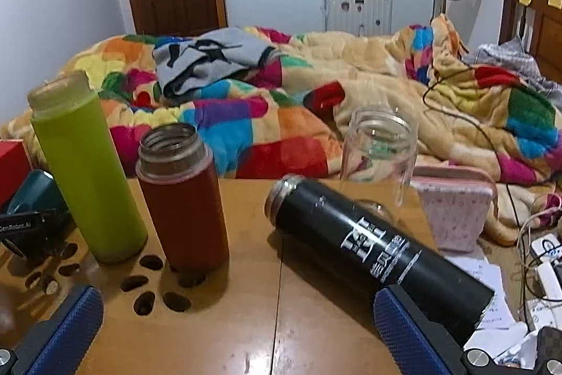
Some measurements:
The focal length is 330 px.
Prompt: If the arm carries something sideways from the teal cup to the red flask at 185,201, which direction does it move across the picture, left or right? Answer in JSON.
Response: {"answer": "right"}

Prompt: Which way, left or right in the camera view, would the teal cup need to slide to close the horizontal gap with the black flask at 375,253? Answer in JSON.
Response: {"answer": "right"}

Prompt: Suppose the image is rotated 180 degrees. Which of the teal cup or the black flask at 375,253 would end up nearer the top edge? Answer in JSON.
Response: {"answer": "the black flask"}

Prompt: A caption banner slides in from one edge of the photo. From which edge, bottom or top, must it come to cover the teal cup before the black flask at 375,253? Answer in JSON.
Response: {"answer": "top"}

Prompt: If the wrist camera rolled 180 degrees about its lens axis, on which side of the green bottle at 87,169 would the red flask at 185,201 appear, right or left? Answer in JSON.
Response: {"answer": "left"}

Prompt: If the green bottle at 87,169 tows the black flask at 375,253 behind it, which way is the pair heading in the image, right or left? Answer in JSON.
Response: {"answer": "left"}

